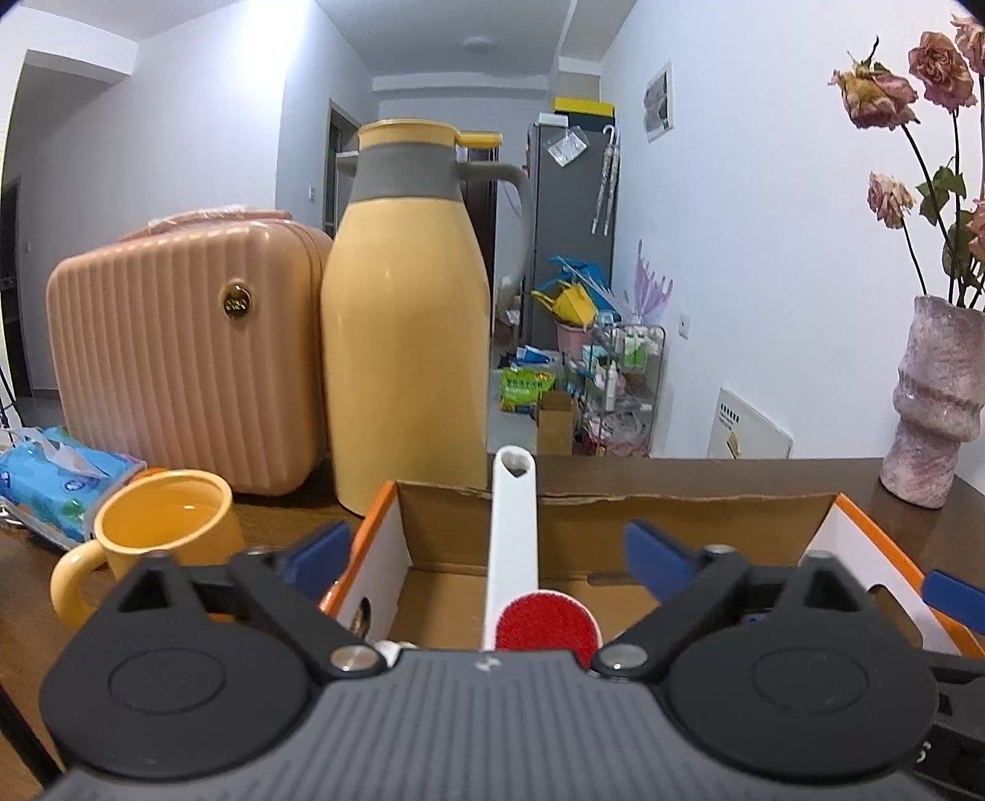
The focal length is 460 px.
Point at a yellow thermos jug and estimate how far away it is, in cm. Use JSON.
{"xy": [406, 321], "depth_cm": 31.9}
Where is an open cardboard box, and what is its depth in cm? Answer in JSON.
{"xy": [695, 514], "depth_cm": 28.2}
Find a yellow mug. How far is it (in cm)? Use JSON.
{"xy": [160, 529], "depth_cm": 25.1}
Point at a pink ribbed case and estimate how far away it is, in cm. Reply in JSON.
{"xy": [184, 351], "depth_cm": 31.2}
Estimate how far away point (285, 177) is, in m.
2.27
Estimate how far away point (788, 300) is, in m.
1.00
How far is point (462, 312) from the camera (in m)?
0.34
